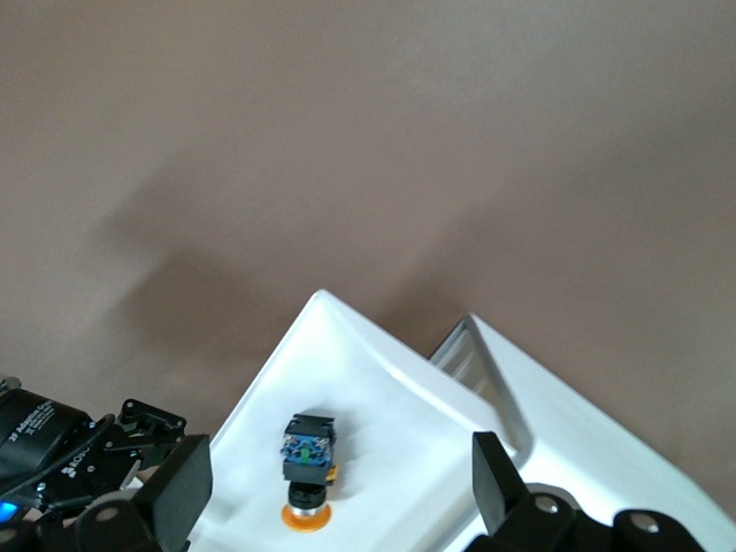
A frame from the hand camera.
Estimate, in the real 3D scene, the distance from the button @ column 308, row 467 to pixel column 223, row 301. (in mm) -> 291 millimetres
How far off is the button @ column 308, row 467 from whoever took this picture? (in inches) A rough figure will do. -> 12 inches
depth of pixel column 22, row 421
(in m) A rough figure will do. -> 0.32 metres
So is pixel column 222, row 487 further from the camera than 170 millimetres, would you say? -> Yes
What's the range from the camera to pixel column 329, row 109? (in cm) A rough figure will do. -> 49 centimetres
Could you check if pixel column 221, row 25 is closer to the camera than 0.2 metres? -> No
